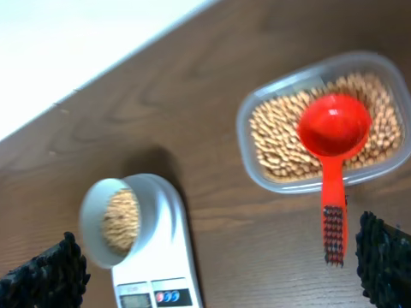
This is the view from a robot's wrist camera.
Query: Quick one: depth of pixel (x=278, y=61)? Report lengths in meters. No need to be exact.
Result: Close to 0.37 meters.
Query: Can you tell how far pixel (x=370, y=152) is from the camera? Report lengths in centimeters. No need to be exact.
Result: Approximately 26 centimeters.
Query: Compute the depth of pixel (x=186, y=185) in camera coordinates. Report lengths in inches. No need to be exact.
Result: It's 17 inches away.
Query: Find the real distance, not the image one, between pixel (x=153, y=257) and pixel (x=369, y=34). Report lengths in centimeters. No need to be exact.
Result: Approximately 41 centimeters.
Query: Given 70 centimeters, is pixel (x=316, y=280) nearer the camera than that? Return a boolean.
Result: true
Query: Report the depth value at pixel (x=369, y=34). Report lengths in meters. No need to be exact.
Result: 0.32 meters from the camera.
